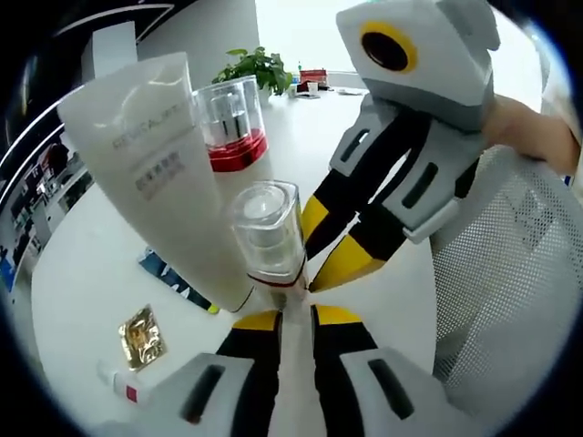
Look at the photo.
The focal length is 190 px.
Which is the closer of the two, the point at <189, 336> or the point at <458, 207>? The point at <458, 207>.
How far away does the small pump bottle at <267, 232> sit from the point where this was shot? 68 mm.
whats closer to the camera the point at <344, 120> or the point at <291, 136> The point at <291, 136>.
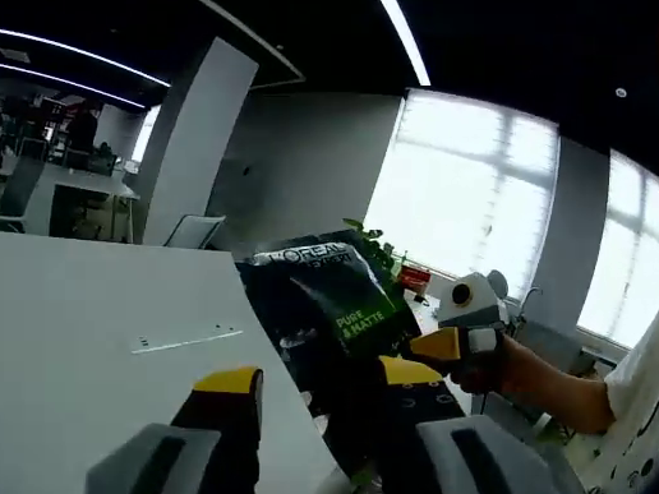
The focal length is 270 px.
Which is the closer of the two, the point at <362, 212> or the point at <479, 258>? The point at <479, 258>.
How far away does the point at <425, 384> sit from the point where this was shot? 82 mm.
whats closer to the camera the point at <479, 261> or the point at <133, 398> The point at <133, 398>.
